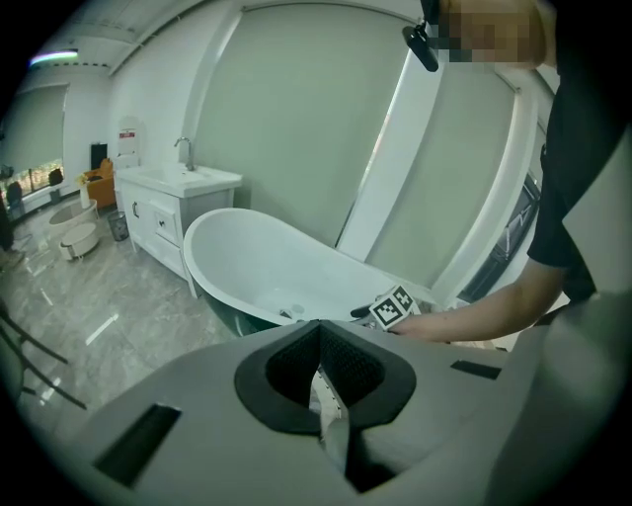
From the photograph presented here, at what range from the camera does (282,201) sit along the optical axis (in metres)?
1.142

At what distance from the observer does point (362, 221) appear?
0.957 meters

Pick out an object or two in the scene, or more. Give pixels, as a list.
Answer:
- vanity (174,197)

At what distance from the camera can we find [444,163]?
0.818m

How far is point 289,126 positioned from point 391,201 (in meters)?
0.888

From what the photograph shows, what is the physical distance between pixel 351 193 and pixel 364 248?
16.19 inches

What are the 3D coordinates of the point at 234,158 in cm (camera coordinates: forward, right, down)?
(105.0, -69.4, -75.8)

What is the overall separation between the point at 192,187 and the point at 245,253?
479mm

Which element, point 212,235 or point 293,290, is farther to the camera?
point 293,290

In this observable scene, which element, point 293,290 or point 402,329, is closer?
point 402,329

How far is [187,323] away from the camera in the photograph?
0.747 metres

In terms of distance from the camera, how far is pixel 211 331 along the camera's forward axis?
78.2 centimetres

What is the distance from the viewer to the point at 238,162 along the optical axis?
1.060 meters

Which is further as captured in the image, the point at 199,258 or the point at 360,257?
the point at 360,257

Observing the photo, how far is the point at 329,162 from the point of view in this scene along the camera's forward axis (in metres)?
0.966

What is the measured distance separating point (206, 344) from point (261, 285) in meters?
0.528

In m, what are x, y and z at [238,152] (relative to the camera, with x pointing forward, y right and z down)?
(1.025, -0.649, -0.793)

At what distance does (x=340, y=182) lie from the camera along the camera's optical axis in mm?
1011
